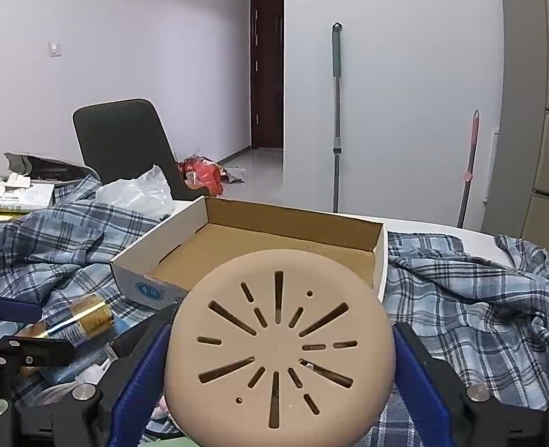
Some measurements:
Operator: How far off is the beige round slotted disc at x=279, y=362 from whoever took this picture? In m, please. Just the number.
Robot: 0.10
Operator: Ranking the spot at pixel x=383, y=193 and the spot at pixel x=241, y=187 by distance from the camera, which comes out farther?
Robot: spot at pixel x=241, y=187
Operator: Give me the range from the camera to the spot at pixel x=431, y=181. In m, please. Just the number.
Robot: 1.30
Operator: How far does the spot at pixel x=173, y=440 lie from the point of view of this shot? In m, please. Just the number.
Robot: 0.16
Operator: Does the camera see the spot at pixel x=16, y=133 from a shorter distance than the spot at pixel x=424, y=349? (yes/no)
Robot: No
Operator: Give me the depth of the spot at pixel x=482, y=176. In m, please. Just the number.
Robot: 1.21
